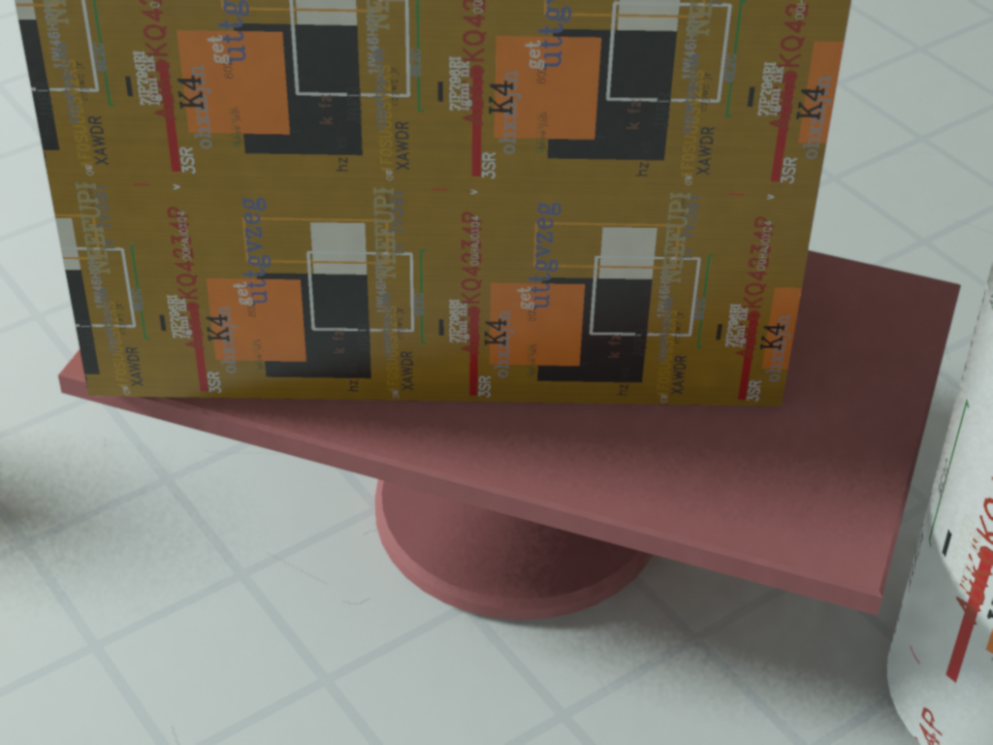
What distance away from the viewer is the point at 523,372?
1.382 ft

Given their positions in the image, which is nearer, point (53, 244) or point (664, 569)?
point (664, 569)

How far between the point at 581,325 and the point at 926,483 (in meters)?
0.149

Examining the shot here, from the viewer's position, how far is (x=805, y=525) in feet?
1.314

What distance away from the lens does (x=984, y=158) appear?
2.065 ft

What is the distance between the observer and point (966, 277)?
1.899ft

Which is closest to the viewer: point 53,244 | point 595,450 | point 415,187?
point 415,187

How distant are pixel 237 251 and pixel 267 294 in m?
0.014

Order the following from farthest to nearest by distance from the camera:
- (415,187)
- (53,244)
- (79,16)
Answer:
(53,244)
(415,187)
(79,16)

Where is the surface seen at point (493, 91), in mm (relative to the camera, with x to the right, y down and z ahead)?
(-1, -58, 368)

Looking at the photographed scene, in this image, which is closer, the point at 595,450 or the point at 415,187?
the point at 415,187

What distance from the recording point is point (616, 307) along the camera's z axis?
1.337 ft

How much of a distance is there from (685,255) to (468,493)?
2.92 inches

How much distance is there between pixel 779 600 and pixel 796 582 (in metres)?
0.084

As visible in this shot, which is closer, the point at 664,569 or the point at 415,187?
the point at 415,187

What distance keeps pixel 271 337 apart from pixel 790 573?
0.131m

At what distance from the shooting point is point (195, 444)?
515mm

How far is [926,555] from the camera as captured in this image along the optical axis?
0.411 metres

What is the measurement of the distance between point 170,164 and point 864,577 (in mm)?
176

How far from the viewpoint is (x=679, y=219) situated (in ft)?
1.281

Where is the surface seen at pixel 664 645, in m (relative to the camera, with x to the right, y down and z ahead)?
(0.044, 0.072, 0.463)

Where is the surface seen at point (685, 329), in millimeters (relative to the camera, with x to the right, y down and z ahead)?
(44, -10, 412)

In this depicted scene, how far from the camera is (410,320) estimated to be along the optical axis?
0.410 metres
